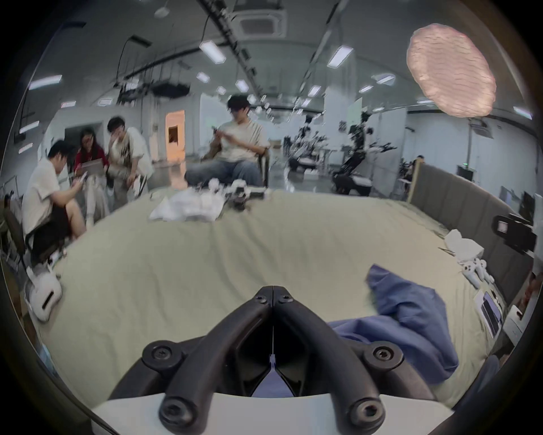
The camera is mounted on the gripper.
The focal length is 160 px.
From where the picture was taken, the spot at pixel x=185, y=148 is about 599.0 centimeters away.
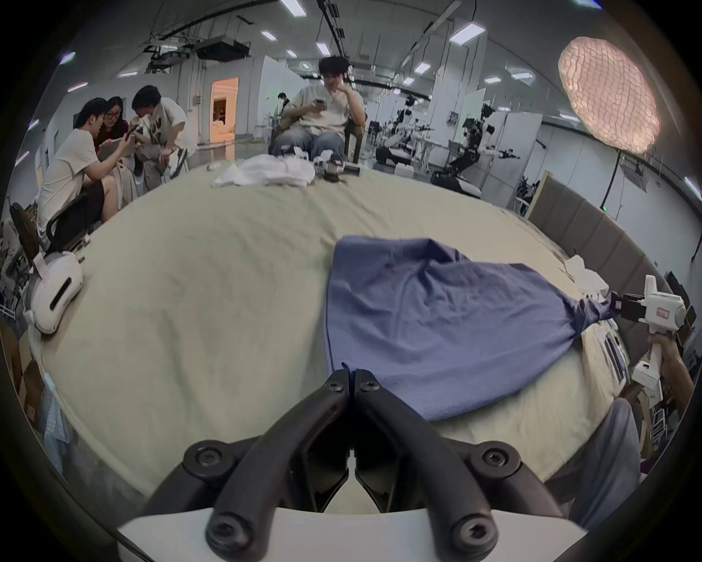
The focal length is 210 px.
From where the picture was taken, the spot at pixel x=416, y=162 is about 378.5 centimeters away.
